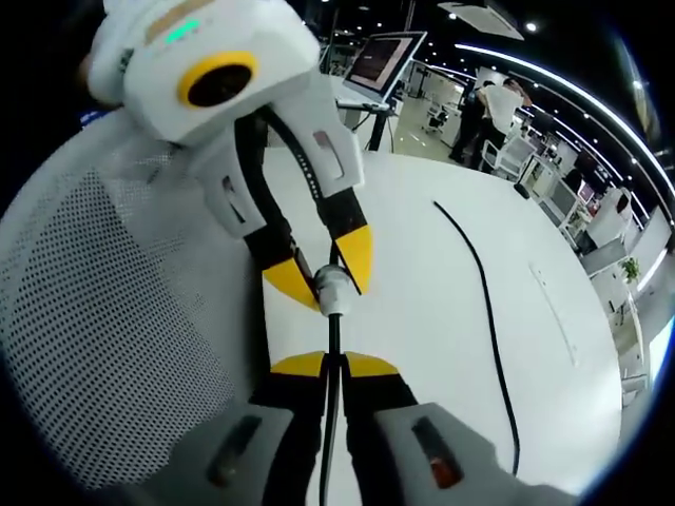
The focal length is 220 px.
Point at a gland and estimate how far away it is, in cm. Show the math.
Pixel: (329, 285)
Edge pixels: (330, 265), (341, 314)
Size in the image = √((341 − 330)² + (314 − 265)²) = 50 px
True size ≈ 3.0 cm
Depth = focal length × true size ÷ size in the image = 220 × 3.0 ÷ 50 = 13.2 cm
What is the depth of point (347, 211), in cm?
11.3
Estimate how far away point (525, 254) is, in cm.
41.4
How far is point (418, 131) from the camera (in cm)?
367.1
